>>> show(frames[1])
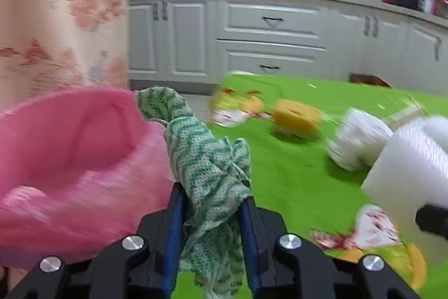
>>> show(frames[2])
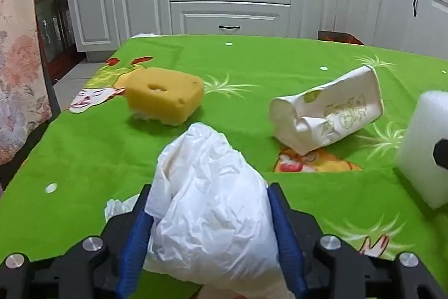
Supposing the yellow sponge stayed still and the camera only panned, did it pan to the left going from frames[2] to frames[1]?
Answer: Yes
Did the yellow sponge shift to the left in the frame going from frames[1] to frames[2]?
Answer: Yes
